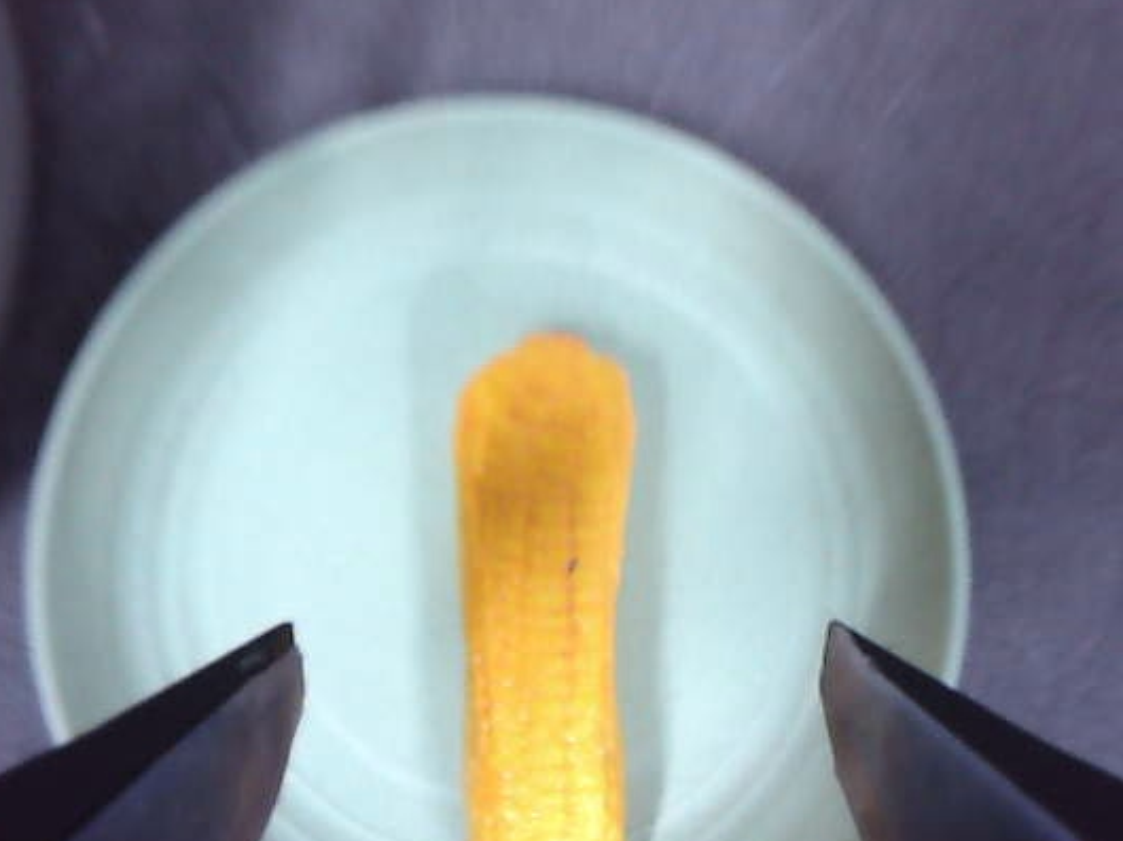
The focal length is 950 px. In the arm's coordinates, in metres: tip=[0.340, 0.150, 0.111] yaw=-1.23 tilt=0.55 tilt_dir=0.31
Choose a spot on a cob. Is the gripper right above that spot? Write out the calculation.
Cob: at (545, 625)
Going straight down, the gripper lands at: (556, 643)
Gap right in the picture ≈ -0.003 m
Gap up in the picture ≈ 0.004 m
Picture right, in the arm's axes = (cos(yaw), sin(yaw)) = (cos(-1.23), sin(-1.23)) = (0.334, -0.942)
Picture up, in the arm's axes = (-sin(yaw), cos(yaw)) = (0.942, 0.334)
Move = gap right × picture right + gap up × picture up = -0.003 × (0.334, -0.942) + 0.004 × (0.942, 0.334) = (0.003, 0.004) m
Target = tip + move = (0.340, 0.150) + (0.003, 0.004) = (0.343, 0.154) m
Length of the move = √(0.003² + 0.004²) = 0.005 m
Lined up (within 0.02 m)? 0.005 < 0.02, so yes
